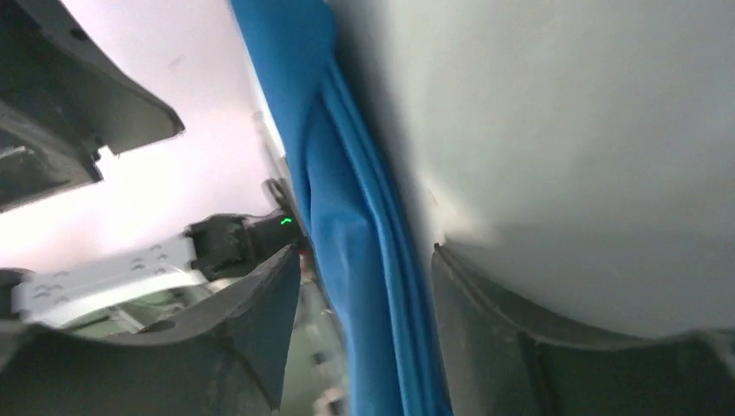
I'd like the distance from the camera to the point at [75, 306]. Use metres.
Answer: Roughly 0.45 metres from the viewpoint.
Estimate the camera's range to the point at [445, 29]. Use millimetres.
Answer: Looks like 100 millimetres.
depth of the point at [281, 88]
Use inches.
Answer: 6 inches from the camera.
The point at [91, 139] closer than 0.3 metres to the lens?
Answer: Yes.
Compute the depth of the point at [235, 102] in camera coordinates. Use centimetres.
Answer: Close to 73 centimetres.
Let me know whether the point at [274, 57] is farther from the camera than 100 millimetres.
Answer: Yes.
